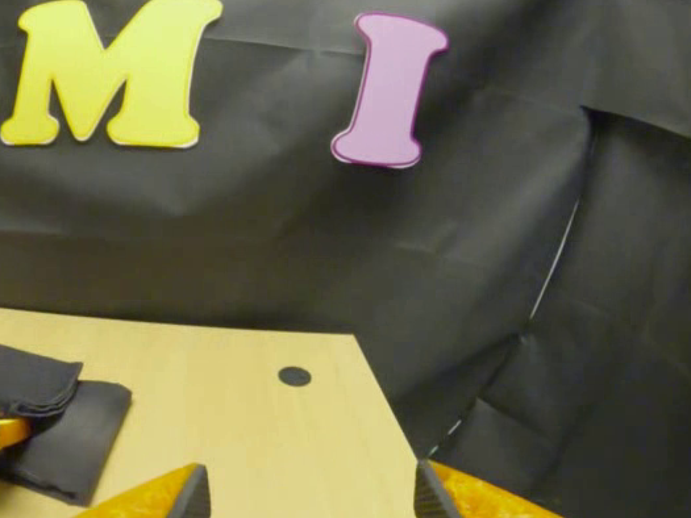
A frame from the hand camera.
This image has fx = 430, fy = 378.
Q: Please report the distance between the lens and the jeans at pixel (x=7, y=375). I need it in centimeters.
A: Close to 43.8 centimeters.
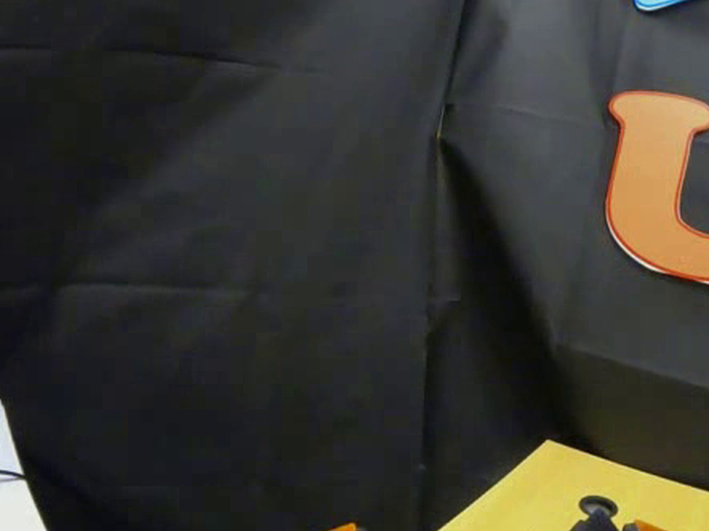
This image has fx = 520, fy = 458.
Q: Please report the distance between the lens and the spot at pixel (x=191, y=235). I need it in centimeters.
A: Close to 68.1 centimeters.
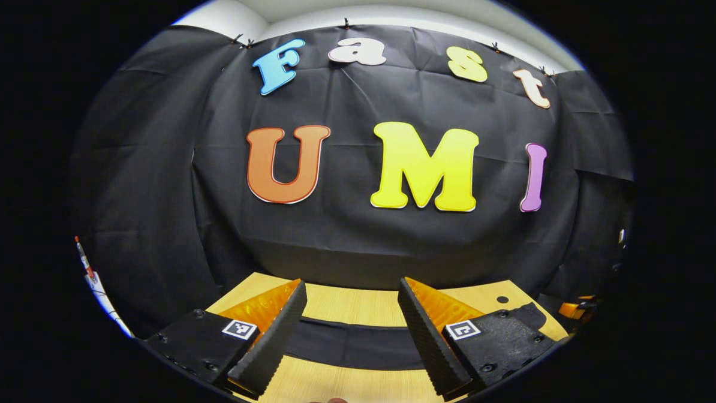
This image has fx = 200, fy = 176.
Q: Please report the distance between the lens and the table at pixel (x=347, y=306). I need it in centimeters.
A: Close to 52.8 centimeters.
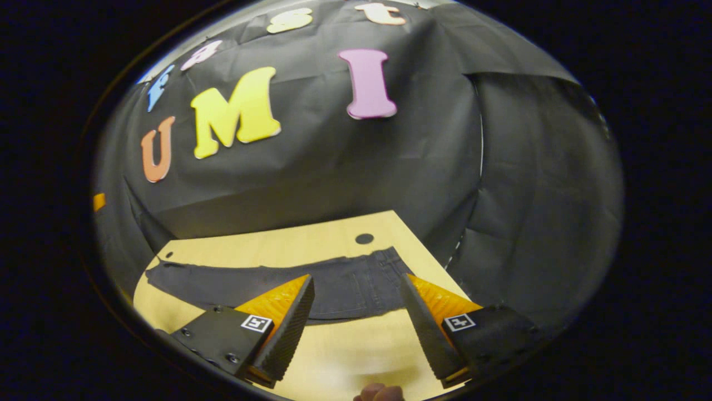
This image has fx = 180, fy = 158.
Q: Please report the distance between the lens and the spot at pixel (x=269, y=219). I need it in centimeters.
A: Close to 59.6 centimeters.
